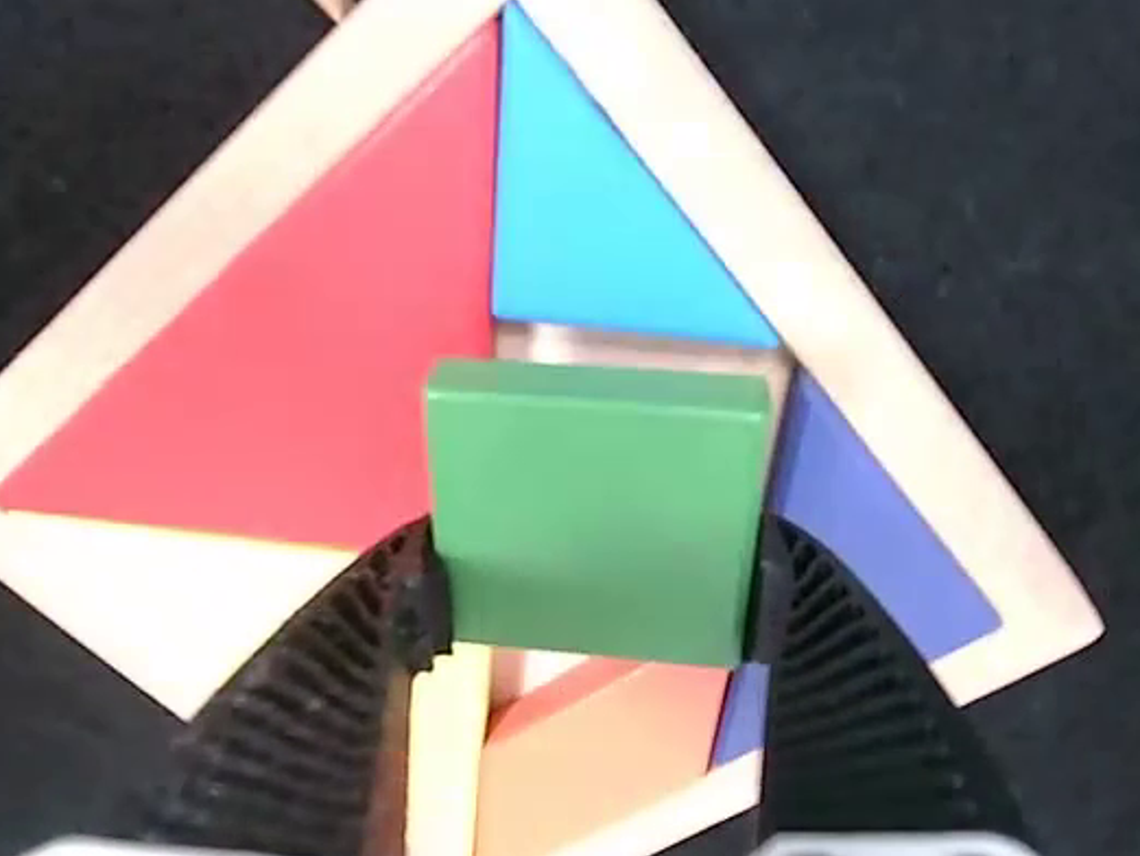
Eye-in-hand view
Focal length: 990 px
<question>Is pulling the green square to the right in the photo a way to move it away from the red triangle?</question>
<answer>Yes.</answer>
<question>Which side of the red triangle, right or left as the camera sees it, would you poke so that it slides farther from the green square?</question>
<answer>Right.</answer>
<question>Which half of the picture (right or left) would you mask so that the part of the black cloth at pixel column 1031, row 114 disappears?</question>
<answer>Right.</answer>
